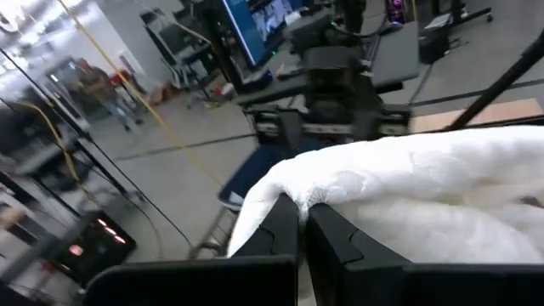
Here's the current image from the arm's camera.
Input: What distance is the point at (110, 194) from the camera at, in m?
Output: 2.95 metres or so.
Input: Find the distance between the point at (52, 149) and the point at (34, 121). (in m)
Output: They're about 0.29 metres apart.
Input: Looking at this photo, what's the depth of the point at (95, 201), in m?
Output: 2.82 metres, roughly.
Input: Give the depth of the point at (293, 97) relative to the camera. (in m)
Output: 1.15 metres from the camera.
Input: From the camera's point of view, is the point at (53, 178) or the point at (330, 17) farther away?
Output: The point at (53, 178).
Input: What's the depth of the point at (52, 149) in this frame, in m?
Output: Maybe 2.37 metres.
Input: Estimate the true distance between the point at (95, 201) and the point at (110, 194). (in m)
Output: 0.17 metres
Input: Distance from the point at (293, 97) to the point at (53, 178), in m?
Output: Looks like 2.46 metres.
